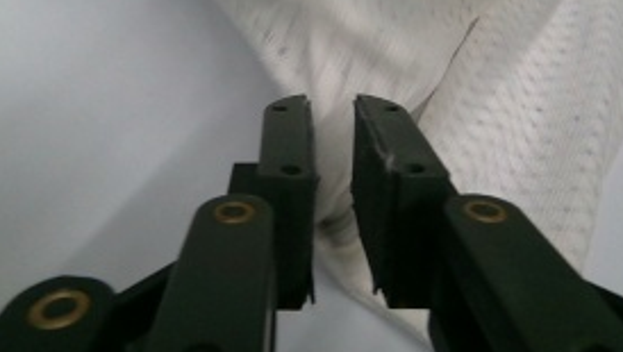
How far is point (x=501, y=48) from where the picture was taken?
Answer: Approx. 6.8 inches
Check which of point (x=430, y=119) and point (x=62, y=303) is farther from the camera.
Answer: Point (x=430, y=119)
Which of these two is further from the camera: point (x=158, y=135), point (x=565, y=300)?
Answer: Point (x=158, y=135)
